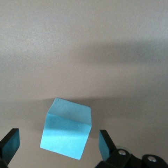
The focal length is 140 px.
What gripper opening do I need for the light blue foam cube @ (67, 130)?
6.1cm.
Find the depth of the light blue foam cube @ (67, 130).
18.2cm.
